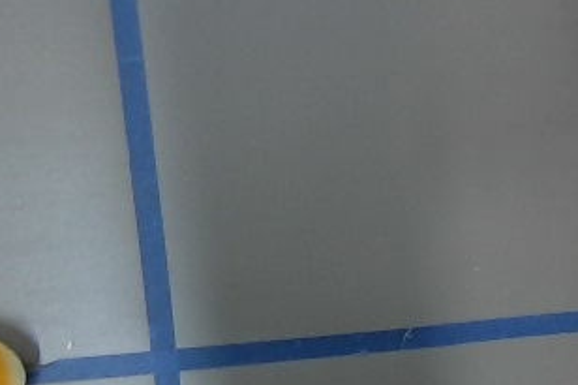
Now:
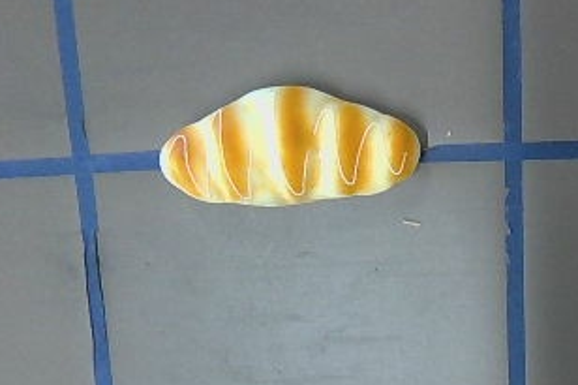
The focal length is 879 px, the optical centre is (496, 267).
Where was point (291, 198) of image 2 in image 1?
out of view
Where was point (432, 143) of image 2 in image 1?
[47, 359]
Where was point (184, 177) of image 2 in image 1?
out of view
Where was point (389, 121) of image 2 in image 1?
out of view
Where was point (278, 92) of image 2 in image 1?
out of view
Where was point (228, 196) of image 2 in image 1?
out of view
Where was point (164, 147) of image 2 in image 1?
out of view
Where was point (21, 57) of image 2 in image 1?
out of view
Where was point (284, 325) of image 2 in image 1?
out of view
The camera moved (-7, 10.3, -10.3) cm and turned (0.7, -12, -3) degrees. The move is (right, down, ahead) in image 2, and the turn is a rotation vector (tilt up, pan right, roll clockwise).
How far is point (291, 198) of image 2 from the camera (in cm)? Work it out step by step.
Same point in image 1: out of view, so can't triangulate
Depth ≈ 46.6 cm
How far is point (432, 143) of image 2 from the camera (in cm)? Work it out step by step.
Same point in image 1: (47, 359)
Lens distortion: small
Corrected for the turn = (47, 359) rotated by (-0.7, 12, 3) degrees = (255, 345)
Shift in y = 345 - 143 = 202 px
Pixels from centre = 345 - 267 = 78 px
Depth = (focal length · move down - pixels from centre · move ahead) / shift = (879 · 10.3 - 78 · (-10.3)) / 202 = (9053.7 - (-803.4)) / 202 = 9857.1 / 202 = 48.8 cm
